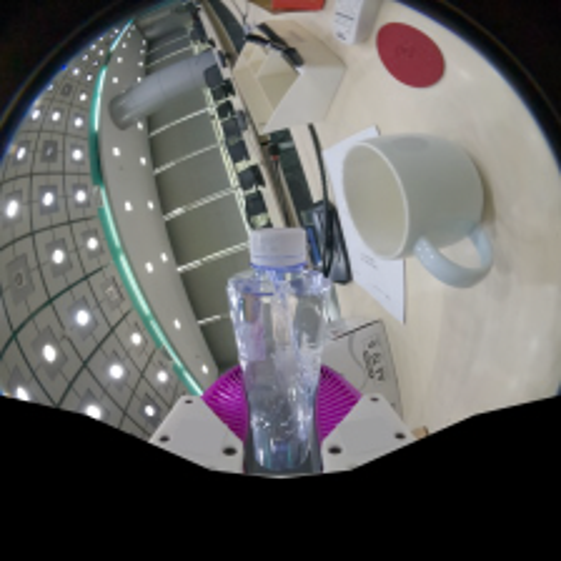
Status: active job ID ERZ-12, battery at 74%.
(1) Kindly provide the distance between the white mug @ (414, 206) and the point at (123, 409). Report lengths in m.
Solution: 2.76 meters
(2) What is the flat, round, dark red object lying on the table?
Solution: It looks like a coaster.
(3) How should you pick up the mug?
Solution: Grip it by the handle and keep it upright.
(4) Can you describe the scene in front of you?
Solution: My gripper is around a clear plastic bottle with a white cap, beside a pale table. On the table are a white mug, a sheet of paper, a round red disc and some other items. To the left is a large indoor space with many bright ceiling lights, seen through a wide, curved lens.
(5) Which is more close to camera, the white mug @ (414, 206) or the point at (374, 246)?
Solution: the white mug @ (414, 206)
(6) farther from camera: the point at (159, 294) or the point at (216, 239)?
Solution: the point at (216, 239)
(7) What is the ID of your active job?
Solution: ERZ-12
